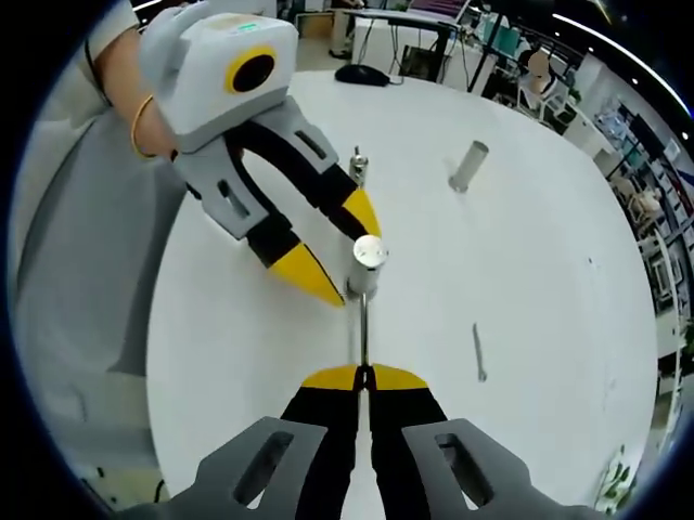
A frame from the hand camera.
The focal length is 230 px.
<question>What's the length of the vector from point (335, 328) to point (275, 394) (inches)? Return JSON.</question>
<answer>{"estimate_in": 2.7}</answer>
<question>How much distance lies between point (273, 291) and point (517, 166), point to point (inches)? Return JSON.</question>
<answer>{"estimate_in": 15.8}</answer>
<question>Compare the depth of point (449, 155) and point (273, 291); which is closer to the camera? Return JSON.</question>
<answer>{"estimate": "point (273, 291)"}</answer>
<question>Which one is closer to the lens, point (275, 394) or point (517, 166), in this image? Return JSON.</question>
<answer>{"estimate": "point (275, 394)"}</answer>
